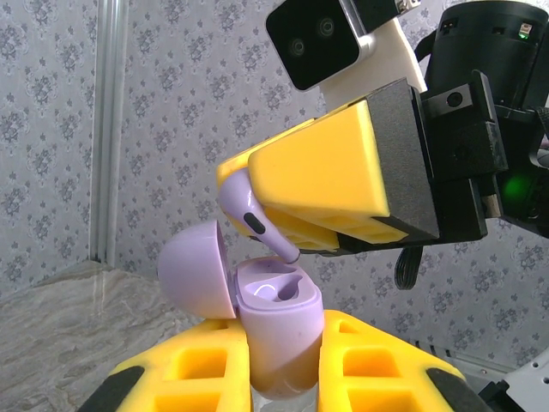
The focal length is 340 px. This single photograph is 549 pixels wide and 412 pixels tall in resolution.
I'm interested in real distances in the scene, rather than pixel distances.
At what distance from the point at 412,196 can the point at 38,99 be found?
0.70 meters

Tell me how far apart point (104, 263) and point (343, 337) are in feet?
2.65

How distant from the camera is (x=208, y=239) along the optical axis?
84 millimetres

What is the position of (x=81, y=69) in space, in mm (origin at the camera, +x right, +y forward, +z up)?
(-391, 663, 272)

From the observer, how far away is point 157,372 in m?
0.07

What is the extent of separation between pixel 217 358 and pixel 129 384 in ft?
0.06

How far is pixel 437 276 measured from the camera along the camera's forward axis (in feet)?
2.13

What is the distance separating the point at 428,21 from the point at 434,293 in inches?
19.60

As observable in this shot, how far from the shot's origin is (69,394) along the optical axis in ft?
1.41

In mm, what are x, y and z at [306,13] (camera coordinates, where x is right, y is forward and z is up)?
(13, 157, 91)

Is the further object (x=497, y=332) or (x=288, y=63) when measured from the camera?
(x=497, y=332)

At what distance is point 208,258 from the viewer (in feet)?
0.27

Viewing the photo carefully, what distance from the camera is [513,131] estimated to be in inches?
8.27

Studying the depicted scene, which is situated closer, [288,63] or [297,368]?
[297,368]

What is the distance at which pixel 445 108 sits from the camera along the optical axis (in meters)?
0.14

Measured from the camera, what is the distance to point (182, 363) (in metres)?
0.07

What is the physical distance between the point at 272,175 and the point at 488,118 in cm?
9.4

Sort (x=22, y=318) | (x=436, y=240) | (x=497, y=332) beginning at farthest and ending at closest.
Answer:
(x=497, y=332), (x=22, y=318), (x=436, y=240)

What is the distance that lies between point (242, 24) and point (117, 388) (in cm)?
69.5

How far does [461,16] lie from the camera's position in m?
0.19

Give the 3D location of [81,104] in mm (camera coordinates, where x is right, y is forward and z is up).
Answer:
(-402, 679, 208)

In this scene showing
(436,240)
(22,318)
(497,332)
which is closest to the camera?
(436,240)

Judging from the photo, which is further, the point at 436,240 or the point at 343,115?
the point at 436,240
